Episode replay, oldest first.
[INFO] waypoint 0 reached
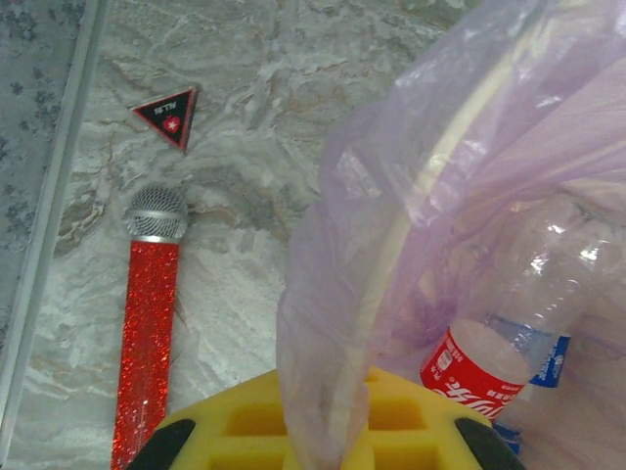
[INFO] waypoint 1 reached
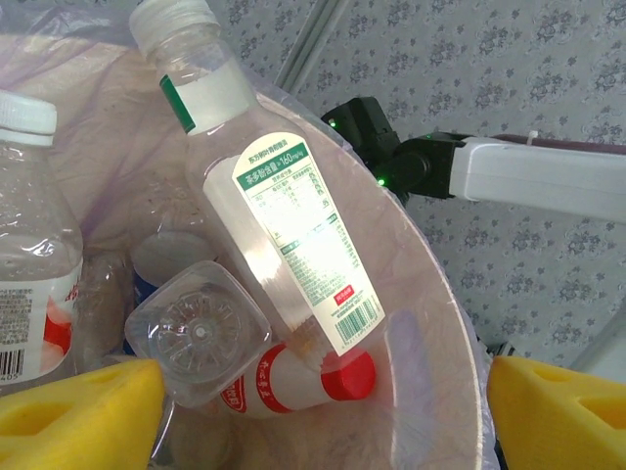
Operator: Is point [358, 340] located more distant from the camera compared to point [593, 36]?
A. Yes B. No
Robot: B
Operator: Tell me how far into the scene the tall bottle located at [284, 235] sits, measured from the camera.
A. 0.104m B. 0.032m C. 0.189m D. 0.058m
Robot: C
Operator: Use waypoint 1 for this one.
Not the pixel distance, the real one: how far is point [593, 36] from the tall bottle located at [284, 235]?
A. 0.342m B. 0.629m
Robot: B
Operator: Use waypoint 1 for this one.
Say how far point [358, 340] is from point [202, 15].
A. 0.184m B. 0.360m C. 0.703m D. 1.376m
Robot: A
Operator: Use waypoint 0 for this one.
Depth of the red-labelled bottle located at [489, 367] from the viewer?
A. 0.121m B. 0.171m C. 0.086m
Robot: B
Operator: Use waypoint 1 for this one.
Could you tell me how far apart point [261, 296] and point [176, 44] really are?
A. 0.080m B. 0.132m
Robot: B
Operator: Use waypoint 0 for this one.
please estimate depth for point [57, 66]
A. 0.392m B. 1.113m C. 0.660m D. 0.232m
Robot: A
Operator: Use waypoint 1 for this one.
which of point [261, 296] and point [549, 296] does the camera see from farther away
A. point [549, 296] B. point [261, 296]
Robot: A
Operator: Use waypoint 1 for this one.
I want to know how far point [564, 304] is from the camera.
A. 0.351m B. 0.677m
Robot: B
